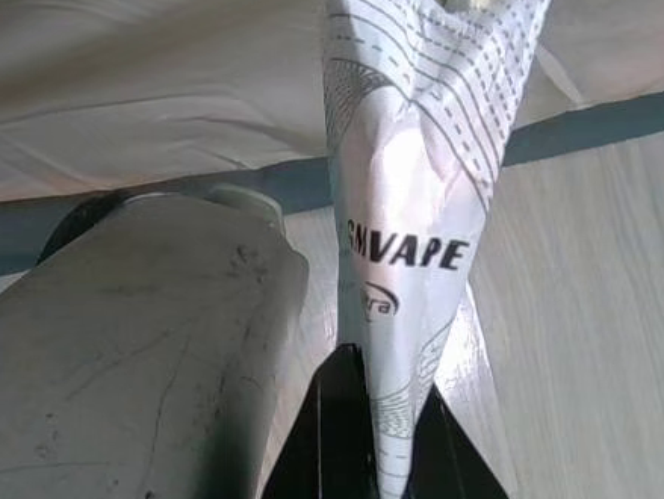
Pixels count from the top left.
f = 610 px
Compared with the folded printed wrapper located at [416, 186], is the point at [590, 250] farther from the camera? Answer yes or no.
Yes

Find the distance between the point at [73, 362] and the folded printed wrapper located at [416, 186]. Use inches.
About 2.6 in

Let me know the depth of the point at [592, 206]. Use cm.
About 56.6 cm

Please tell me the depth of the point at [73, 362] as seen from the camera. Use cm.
About 9.8 cm

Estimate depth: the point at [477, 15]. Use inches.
About 2.7 in

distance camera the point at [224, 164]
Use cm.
About 31.6 cm

